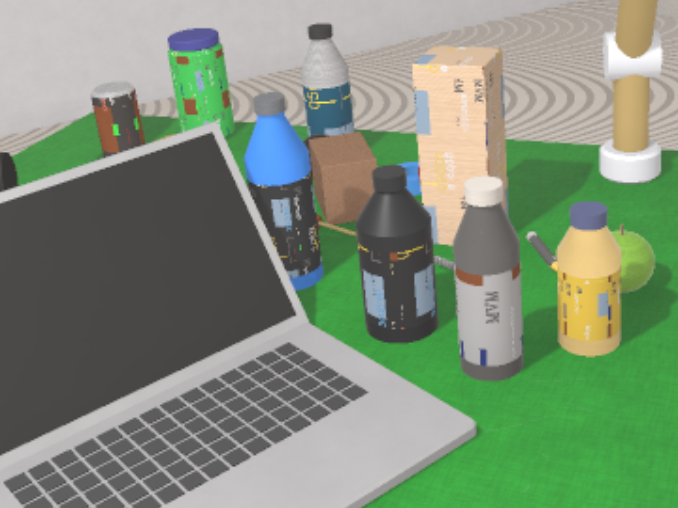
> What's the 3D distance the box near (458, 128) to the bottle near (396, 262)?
0.198 metres
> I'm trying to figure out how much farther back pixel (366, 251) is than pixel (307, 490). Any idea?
0.154 metres
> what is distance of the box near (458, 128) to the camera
1.031 metres
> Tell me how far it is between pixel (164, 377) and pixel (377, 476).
0.225 metres
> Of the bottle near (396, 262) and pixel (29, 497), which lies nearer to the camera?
Pixel (29, 497)
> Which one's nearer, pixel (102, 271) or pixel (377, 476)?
Pixel (377, 476)
